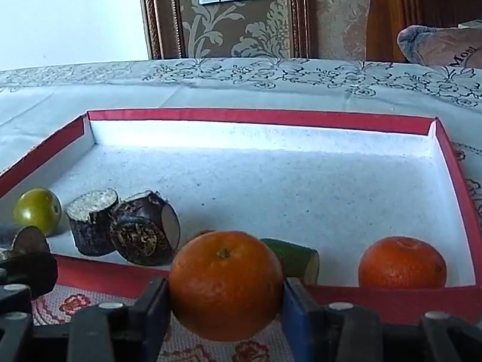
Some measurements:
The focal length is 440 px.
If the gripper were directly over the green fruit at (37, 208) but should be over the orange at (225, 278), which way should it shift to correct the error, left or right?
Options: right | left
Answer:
right
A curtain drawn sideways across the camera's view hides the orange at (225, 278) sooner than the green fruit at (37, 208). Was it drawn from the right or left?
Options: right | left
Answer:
right
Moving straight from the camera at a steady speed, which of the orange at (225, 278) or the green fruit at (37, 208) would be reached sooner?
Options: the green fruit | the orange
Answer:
the orange
